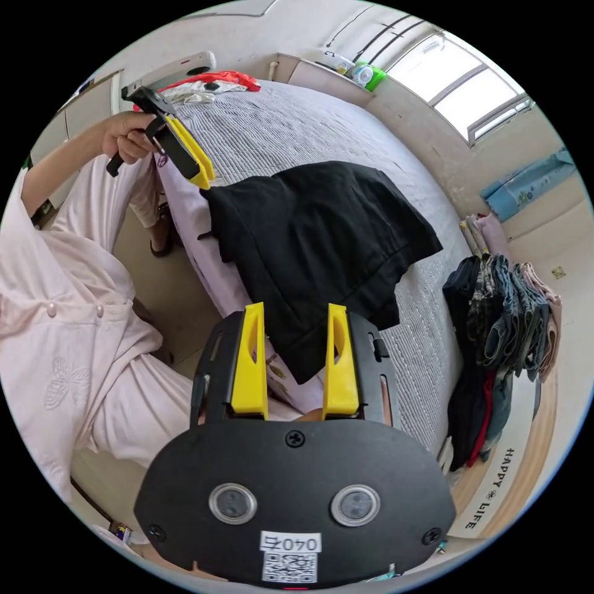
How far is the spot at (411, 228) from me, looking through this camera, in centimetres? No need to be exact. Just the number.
30
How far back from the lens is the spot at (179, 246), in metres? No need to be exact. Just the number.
0.60
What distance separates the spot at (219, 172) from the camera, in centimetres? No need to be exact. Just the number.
23
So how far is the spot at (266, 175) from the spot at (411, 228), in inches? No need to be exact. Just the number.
12
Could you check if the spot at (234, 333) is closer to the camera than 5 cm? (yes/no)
No.
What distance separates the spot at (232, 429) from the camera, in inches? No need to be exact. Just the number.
2
